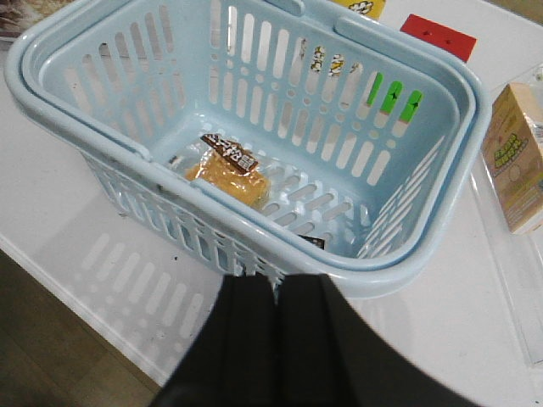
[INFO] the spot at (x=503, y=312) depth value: 421 mm.
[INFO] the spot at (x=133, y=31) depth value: 371 mm.
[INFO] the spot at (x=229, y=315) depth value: 95 mm.
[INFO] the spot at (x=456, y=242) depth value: 460 mm.
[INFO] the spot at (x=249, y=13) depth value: 391 mm.
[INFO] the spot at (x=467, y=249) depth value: 457 mm.
